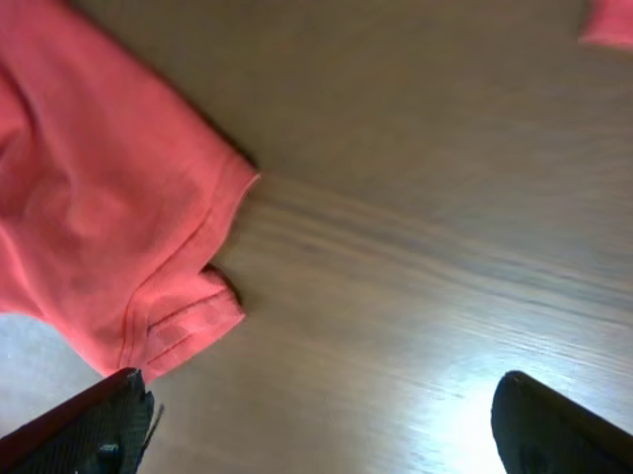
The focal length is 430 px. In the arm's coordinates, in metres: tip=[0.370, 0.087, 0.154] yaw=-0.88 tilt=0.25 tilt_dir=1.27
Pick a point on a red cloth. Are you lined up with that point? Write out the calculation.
Red cloth: pixel (77, 183)
Going straight down, the gripper lands at: (360, 235)
Error right in the image ≈ -0.171 m
Error up in the image ≈ 0.029 m
Image right, in the arm's axes = (cos(yaw), sin(yaw)) = (cos(-0.88), sin(-0.88)) = (0.637, -0.771)
Image up, in the arm's axes = (-sin(yaw), cos(yaw)) = (0.771, 0.637)
Move = error right × image right + error up × image up = -0.171 × (0.637, -0.771) + 0.029 × (0.771, 0.637) = (-0.087, 0.150) m
Target = tip + move = (0.370, 0.087) + (-0.087, 0.150) = (0.283, 0.237) m
Distance to move = √((-0.087)² + 0.150²) = 0.173 m
Lined up (within 0.02 m)? 0.173 ≥ 0.02, so no
